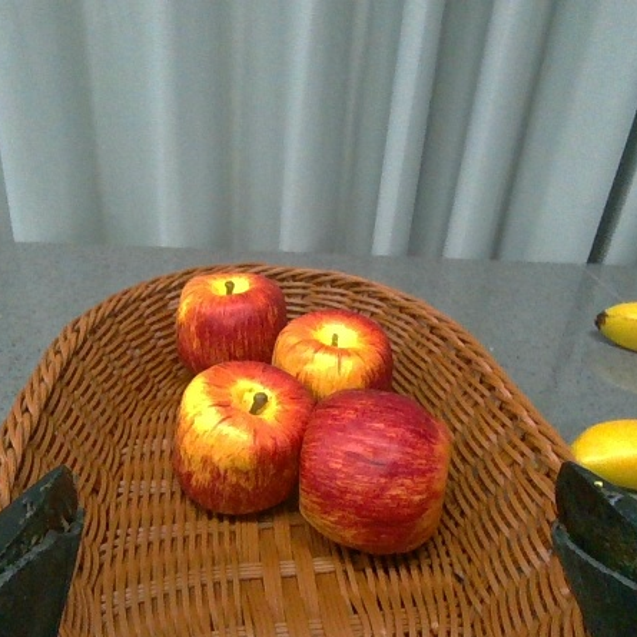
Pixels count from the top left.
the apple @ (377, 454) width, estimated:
2.3 inches
